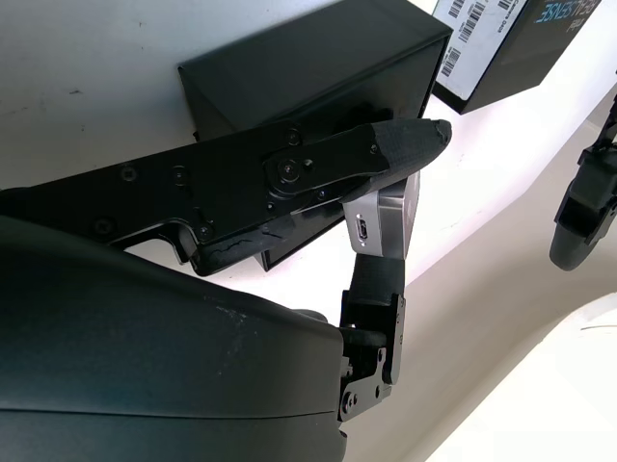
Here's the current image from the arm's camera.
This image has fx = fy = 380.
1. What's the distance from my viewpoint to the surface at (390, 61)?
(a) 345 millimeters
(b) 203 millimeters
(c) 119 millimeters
c
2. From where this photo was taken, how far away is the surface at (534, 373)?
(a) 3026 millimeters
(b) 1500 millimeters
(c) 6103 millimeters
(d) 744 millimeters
d
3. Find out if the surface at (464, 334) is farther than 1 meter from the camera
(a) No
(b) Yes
a
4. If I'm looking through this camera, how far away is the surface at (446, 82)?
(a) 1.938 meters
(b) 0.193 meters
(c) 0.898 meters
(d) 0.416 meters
b
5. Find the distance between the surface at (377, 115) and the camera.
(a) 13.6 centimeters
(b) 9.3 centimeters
a
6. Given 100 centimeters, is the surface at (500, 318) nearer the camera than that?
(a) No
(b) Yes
b
